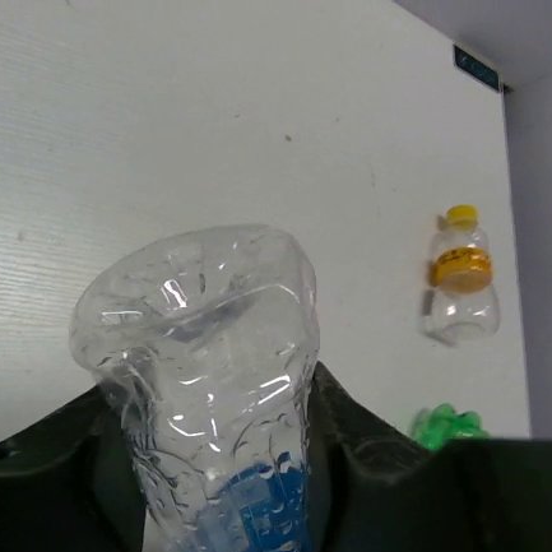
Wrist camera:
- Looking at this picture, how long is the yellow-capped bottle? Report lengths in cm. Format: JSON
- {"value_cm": 14.7}
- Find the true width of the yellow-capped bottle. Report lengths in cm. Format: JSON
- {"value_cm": 6.0}
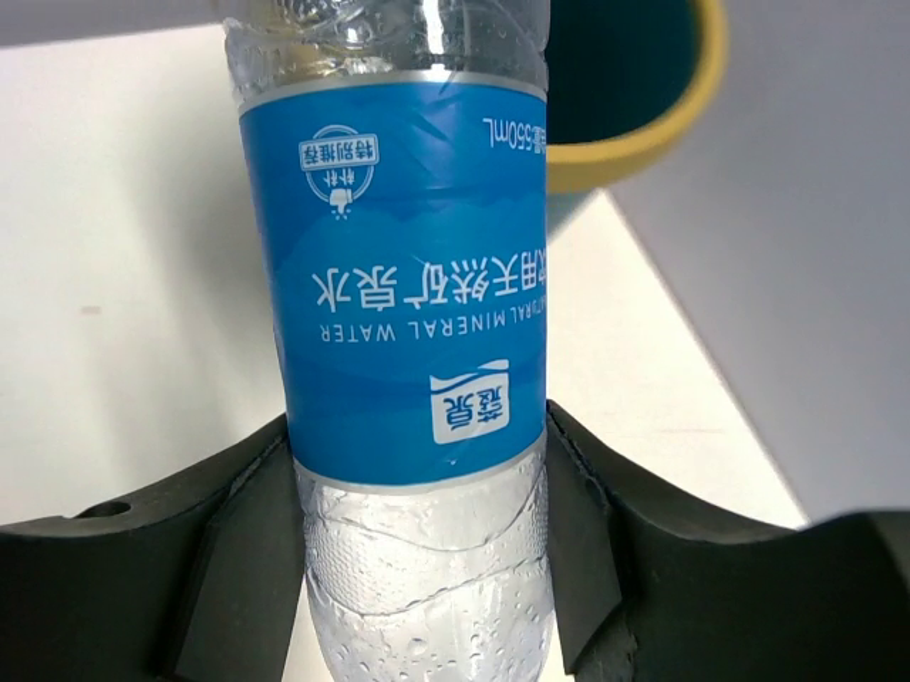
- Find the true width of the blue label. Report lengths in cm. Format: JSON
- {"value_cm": 5.1}
